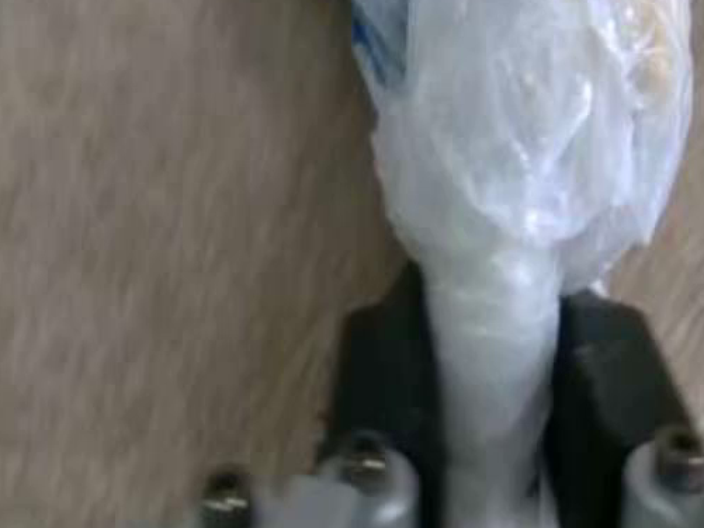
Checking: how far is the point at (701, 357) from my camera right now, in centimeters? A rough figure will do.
13 cm
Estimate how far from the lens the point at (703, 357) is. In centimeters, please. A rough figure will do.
13 cm
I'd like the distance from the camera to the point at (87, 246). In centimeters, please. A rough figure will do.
13 cm
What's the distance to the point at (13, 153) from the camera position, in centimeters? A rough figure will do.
13 cm
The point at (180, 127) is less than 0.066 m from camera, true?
No
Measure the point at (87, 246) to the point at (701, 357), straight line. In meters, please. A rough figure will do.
0.12 m
